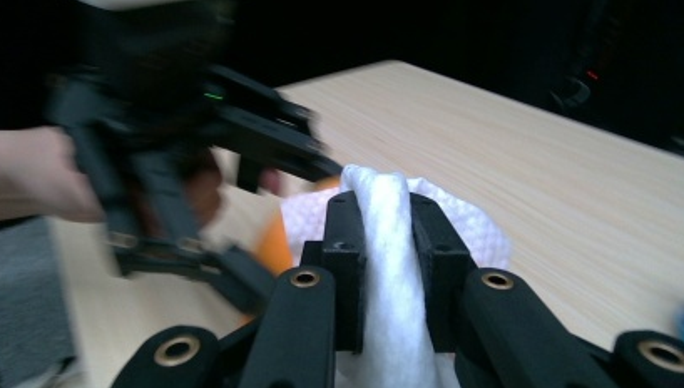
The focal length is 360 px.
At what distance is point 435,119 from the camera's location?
50.6 centimetres

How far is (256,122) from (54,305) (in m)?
1.187

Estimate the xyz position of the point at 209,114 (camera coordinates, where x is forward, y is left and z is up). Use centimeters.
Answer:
(17.0, 6.2, 3.7)

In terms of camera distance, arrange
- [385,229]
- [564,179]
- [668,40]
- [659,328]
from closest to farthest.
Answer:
[385,229]
[659,328]
[564,179]
[668,40]

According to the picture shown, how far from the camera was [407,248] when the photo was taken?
85 millimetres

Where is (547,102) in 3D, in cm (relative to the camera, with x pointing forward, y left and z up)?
(144.7, -82.5, 36.5)

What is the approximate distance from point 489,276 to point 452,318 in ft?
0.041

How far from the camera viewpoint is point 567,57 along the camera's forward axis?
56.20 inches

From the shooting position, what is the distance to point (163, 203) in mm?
140

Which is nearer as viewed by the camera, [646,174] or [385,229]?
[385,229]

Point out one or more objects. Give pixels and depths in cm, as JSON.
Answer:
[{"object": "white wipe", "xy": [390, 270], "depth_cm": 8.1}]

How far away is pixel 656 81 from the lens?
4.248 ft

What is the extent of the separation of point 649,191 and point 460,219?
0.394 metres

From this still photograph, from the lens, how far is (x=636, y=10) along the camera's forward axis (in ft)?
4.424

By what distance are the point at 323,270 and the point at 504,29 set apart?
5.316ft

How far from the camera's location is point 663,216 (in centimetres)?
34.3

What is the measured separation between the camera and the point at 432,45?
1332 mm

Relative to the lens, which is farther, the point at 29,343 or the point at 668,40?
the point at 668,40
